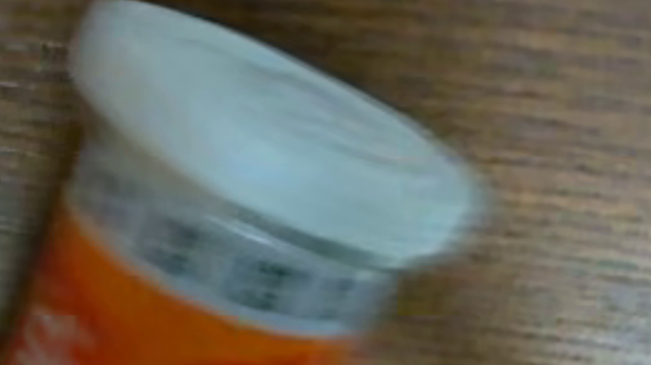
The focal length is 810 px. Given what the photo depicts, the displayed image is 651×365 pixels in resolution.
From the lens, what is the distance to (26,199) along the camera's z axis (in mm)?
92

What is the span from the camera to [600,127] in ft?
0.293

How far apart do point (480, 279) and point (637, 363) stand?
21 mm

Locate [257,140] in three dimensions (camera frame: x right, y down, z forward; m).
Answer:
(-0.006, -0.003, 0.069)

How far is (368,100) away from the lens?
3.25 inches

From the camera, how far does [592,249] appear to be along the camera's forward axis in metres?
0.093

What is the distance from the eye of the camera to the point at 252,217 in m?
0.067

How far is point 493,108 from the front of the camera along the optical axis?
89 mm

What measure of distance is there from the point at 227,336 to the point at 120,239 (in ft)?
0.039

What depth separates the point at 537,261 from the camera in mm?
93

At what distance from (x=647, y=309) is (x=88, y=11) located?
0.229 ft

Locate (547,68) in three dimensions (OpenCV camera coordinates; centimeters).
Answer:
(2.2, -1.1, 8.8)

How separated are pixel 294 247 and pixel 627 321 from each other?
1.83 inches

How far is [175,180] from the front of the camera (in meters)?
0.066

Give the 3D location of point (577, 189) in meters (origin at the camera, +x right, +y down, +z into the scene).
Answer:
(0.027, 0.001, 0.091)

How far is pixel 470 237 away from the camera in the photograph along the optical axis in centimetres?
9.2
